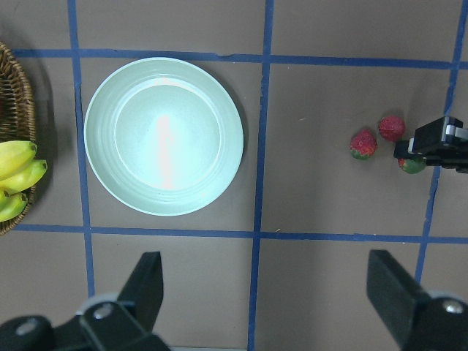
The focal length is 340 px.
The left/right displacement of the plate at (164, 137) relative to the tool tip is 11.5 cm left.
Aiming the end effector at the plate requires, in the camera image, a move up.
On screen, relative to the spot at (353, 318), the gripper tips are higher.
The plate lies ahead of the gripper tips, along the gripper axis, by 29.1 cm.
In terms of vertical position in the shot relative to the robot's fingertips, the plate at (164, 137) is further up.
